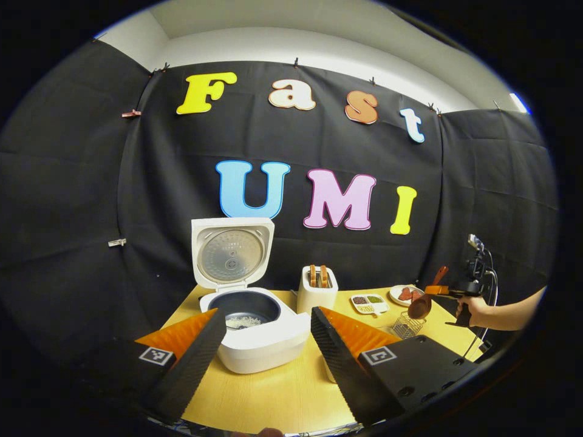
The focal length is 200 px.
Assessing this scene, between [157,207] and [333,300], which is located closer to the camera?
[333,300]

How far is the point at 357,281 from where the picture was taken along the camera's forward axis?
932mm

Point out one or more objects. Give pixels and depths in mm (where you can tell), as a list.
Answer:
- wire chopstick holder [404, 326]
- rice cooker [252, 315]: 562 mm

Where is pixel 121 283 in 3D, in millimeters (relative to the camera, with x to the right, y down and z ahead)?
(-805, 361, 619)

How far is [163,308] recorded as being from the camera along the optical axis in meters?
0.78

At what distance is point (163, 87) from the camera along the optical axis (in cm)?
65.0

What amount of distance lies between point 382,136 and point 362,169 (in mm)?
267

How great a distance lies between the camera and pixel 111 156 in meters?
0.56

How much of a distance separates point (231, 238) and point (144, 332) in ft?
3.13

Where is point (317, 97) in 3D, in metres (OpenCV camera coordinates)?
(0.159, -0.698, 0.812)

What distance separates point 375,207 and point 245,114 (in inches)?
31.41

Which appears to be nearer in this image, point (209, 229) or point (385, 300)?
point (209, 229)

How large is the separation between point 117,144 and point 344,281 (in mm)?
1376

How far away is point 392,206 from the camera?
90.3cm

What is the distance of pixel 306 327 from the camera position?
0.38 metres

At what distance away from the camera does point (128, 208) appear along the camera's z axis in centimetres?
68.6

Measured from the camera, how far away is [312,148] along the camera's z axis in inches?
33.35

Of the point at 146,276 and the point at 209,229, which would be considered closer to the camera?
the point at 209,229
